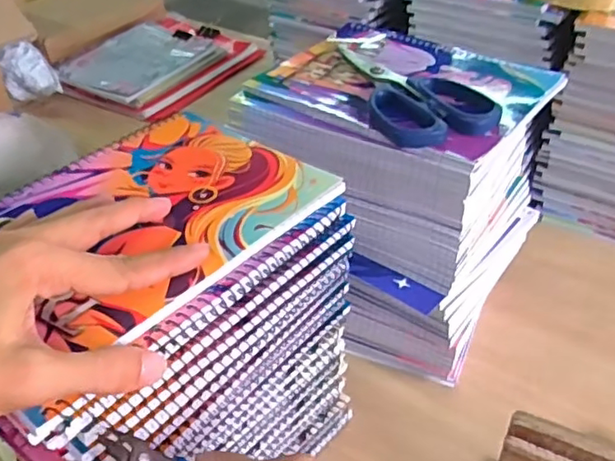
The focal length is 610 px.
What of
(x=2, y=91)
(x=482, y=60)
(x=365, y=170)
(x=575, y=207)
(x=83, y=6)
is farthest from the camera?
(x=83, y=6)

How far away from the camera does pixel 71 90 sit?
96.8 cm

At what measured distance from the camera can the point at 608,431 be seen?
1.582 feet

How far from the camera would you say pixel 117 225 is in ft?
1.02

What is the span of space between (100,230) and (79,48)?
2.800 ft

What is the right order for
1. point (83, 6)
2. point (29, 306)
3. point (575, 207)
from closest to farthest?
point (29, 306), point (575, 207), point (83, 6)

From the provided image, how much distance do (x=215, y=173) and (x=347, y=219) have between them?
0.09 m

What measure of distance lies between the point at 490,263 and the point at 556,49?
25.2cm

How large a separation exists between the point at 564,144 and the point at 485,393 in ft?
0.96

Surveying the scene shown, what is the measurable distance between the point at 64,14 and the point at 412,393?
0.97 m

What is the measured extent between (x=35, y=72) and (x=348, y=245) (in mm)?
713

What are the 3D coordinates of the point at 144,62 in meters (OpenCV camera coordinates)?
(-0.269, -0.278, 1.013)

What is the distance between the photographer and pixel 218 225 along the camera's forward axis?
12.93 inches

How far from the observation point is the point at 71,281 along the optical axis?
261 mm

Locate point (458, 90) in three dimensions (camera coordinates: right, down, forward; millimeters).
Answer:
(106, -98, 426)

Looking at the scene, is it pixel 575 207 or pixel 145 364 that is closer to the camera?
pixel 145 364

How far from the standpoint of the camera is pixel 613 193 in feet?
2.10

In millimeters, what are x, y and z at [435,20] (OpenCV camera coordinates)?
(137, -224, 650)

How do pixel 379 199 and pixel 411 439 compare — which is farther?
pixel 411 439

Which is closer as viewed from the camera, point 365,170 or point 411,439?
point 365,170

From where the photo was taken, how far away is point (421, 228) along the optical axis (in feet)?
1.42

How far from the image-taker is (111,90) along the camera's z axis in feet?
3.14

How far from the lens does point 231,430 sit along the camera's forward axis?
14.43 inches
